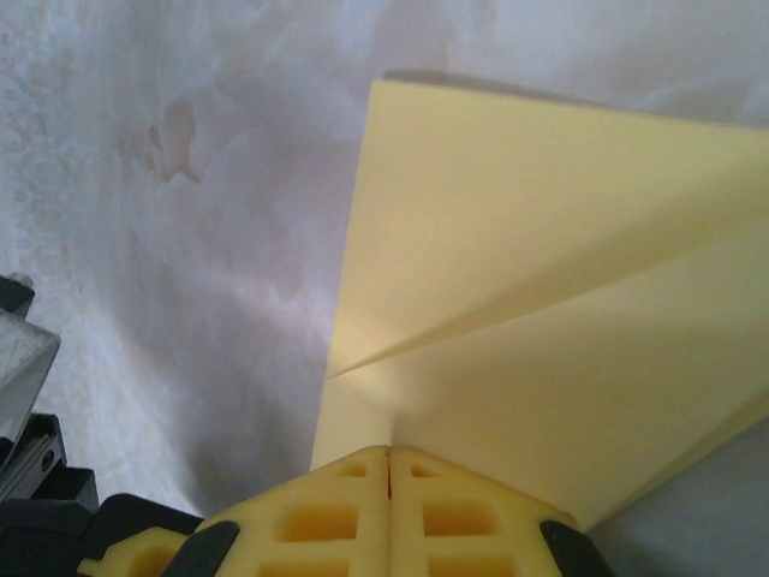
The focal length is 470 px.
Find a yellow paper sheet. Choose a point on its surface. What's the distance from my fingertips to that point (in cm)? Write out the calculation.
Where the fingertips would meet: at (387, 472), depth ≈ 9.3 cm
Yellow paper sheet: at (550, 323), depth ≈ 6.8 cm
Forward = object depth - fingertip depth = 6.8 - 9.3 = -2.5 cm
Right of the fingertips ≈ 2.3 cm
Down from the fingertips ≈ -3.1 cm
Distance = sqrt(forward^2 + right^2 + down^2) = sqrt((-2.5)^2 + 2.3^2 + (-3.1)^2) = 4.6 cm
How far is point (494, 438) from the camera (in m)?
0.076
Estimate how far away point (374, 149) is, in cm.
8.9
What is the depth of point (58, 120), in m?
0.266
